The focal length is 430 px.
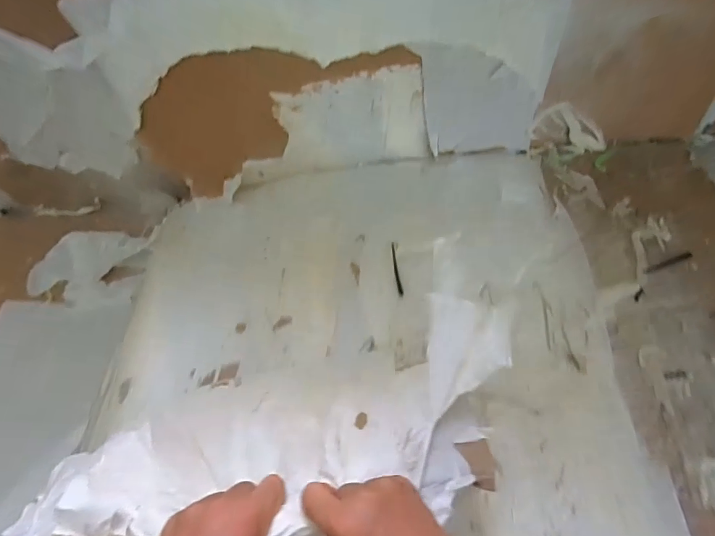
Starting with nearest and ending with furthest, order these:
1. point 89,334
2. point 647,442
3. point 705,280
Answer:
1. point 647,442
2. point 705,280
3. point 89,334

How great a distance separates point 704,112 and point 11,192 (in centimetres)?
122.2

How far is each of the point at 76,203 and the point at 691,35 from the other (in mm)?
1071

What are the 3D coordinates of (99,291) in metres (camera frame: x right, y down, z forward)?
(-0.461, 0.043, 0.816)

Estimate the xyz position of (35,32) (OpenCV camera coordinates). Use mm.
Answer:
(-432, -319, 620)

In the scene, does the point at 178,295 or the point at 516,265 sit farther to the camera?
the point at 178,295

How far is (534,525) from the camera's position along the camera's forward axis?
423 mm

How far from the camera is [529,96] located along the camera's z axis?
0.58 m

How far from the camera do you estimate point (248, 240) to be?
668 mm

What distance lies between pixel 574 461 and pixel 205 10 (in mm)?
687

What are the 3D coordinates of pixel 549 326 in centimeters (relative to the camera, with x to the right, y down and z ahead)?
(24.1, 7.3, 51.2)

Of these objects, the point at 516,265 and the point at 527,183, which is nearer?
the point at 516,265

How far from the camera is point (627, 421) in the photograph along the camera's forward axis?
454 millimetres

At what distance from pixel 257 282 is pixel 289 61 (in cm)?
30.4

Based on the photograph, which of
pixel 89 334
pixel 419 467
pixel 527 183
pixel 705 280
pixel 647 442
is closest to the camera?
pixel 419 467

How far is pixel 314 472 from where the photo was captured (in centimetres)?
37.1

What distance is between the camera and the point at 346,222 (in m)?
0.65

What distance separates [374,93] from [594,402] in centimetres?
49.7

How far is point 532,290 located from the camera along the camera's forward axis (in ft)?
1.75

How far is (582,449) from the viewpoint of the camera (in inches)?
17.43

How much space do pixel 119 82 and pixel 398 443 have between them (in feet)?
1.95

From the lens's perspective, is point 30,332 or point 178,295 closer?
point 178,295

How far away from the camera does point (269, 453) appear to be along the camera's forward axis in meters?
0.41
